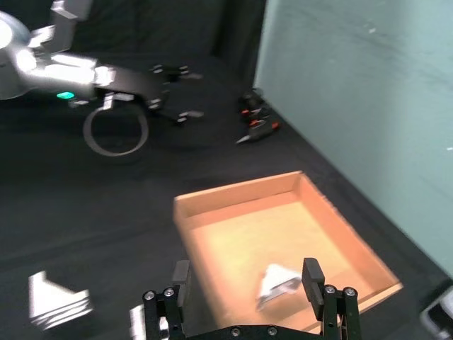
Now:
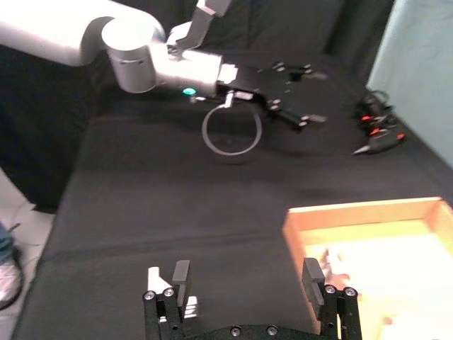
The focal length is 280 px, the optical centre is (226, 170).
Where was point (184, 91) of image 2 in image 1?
[59, 95]
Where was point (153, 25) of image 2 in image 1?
[14, 27]
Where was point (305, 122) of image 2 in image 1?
[184, 118]
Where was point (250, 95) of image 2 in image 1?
[131, 97]
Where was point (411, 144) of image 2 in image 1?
[284, 131]
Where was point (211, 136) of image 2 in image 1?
[99, 139]
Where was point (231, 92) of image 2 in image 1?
[110, 94]
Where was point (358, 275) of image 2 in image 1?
[240, 247]
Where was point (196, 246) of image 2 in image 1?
[88, 248]
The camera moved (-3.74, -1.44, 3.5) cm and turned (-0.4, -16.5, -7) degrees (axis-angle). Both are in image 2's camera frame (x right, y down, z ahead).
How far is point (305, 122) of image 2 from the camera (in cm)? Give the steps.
Same point in image 1: (184, 118)
Lens distortion: small
With the camera's turn undone = (184, 118) rotated by (0.4, 16.5, 7) degrees = (272, 116)
Disparity in x = 272 - 305 = -33 px
Pixels from centre = 272 - 226 = 46 px
Depth = (focal length · move right - pixels from centre · move ahead) / disparity = (280 · (-3.74) - 46 · 3.5) / (-33) = (-1047.2 - 161) / (-33) = -1208.2 / (-33) = 36.6 cm
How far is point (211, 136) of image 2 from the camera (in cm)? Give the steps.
Same point in image 1: (99, 139)
Lens distortion: small
With the camera's turn undone = (99, 139) rotated by (0.4, 16.5, 7) degrees = (191, 130)
Disparity in x = 191 - 211 = -20 px
Pixels from centre = 191 - 226 = -35 px
Depth = (focal length · move right - pixels from centre · move ahead) / disparity = (280 · (-3.74) - (-35) · 3.5) / (-20) = (-1047.2 - (-122.5)) / (-20) = -924.7 / (-20) = 46.2 cm
